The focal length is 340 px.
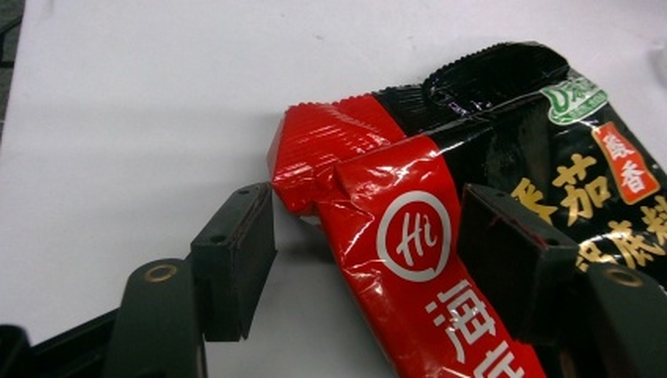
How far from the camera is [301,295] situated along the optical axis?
0.120 meters

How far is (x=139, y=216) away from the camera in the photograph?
4.63 inches

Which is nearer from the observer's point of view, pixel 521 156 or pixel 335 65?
pixel 521 156

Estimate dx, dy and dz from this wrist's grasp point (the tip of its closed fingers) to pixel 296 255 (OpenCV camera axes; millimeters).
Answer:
(-23, 17, 11)

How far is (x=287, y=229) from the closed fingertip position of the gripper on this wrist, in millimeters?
31

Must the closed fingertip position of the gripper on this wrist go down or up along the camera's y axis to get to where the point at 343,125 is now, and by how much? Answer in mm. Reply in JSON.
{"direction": "up", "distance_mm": 29}

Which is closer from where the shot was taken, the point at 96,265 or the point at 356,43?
the point at 96,265

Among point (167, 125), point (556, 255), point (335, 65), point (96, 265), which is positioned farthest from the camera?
point (335, 65)

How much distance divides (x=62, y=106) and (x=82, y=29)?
3.6cm

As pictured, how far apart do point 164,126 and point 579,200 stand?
15.8 cm

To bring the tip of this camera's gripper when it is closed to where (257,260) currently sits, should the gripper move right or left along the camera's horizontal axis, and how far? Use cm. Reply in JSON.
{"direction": "left", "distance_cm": 2.8}

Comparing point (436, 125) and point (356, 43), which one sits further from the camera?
point (356, 43)

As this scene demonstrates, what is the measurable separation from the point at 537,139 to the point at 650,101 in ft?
0.399

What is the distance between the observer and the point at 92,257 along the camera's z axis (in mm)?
111

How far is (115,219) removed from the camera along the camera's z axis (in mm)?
116

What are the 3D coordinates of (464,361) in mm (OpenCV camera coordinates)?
(35, 46, 92)

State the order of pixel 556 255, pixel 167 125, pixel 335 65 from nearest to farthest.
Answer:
pixel 556 255 < pixel 167 125 < pixel 335 65

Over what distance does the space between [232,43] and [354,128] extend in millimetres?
76

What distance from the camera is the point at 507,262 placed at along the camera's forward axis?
73 mm

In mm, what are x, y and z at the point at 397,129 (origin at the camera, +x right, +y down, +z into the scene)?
(22, -20, 117)

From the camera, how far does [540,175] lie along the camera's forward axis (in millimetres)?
124

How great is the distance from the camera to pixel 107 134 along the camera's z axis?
0.125 meters

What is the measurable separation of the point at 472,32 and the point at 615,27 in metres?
0.100

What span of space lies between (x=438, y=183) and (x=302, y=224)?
0.170ft

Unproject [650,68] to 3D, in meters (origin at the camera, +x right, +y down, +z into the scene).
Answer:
(0.183, -0.070, 0.197)

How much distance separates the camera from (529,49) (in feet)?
0.486

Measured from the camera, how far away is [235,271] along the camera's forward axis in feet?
0.224
